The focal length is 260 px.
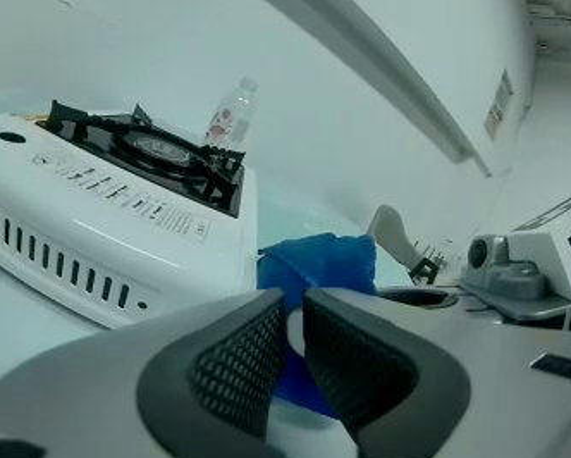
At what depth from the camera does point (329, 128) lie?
1111 mm

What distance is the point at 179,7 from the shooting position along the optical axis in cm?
59.8

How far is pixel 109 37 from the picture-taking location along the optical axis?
1.846ft

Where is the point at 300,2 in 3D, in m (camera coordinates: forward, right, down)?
(0.737, 0.056, -0.842)

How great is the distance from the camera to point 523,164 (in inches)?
78.06

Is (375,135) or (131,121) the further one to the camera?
(375,135)

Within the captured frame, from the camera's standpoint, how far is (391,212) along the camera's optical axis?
4.523 feet

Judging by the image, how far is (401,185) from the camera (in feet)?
5.238

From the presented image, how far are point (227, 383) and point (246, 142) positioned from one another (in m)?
0.985

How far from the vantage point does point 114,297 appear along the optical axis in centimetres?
14.4

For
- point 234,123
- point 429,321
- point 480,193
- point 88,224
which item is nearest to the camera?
point 429,321

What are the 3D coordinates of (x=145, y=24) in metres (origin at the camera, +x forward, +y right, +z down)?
(0.589, -0.454, -0.613)

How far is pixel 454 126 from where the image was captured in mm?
1441

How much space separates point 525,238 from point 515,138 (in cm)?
309.3

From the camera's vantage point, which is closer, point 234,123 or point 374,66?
point 234,123

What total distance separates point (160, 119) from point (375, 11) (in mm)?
925

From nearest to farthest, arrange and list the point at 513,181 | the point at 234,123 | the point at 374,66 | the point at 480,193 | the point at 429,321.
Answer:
the point at 429,321, the point at 234,123, the point at 374,66, the point at 513,181, the point at 480,193

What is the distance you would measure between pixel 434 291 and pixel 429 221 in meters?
2.213

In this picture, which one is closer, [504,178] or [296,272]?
[296,272]

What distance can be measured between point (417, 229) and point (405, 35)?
5.012 ft

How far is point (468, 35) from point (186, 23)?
5.140ft

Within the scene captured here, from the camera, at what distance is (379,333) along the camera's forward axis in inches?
3.14

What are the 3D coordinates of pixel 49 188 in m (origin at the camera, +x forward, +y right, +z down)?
(0.124, -0.142, -0.016)
